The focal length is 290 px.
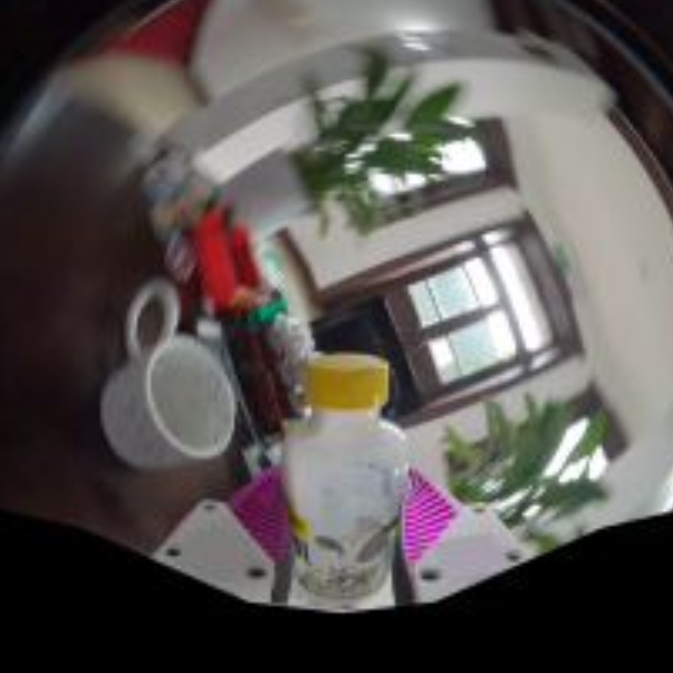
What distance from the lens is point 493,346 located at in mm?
3220

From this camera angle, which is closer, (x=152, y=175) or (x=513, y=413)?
(x=152, y=175)

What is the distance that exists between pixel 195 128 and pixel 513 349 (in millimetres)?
3752

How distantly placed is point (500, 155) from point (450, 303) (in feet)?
6.708

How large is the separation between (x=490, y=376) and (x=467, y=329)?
0.641 m

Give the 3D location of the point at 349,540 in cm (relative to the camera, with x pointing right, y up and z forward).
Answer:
(0.5, -8.2, 9.7)

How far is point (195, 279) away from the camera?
36.7 centimetres

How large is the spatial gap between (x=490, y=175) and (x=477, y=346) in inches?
85.43

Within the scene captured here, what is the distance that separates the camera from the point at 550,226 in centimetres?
267.3

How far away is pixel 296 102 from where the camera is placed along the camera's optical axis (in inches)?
34.54

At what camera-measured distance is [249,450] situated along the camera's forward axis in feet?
1.062

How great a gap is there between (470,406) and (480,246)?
1959 millimetres

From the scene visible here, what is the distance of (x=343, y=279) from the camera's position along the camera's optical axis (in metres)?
3.405

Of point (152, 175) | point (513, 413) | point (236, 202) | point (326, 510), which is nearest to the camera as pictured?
point (326, 510)

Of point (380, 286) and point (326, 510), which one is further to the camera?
point (380, 286)

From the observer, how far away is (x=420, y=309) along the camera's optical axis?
136.29 inches

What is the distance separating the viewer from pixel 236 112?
928 millimetres

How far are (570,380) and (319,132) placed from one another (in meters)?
3.631

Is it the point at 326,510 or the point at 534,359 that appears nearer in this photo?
the point at 326,510

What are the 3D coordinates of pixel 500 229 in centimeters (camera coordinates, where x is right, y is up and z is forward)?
(191.4, 128.0, 288.7)

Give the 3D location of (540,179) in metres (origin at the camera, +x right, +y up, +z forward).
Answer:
(2.510, 1.994, 2.535)

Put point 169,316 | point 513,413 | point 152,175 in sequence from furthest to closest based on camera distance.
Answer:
point 513,413, point 152,175, point 169,316

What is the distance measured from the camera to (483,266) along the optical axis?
324.6cm
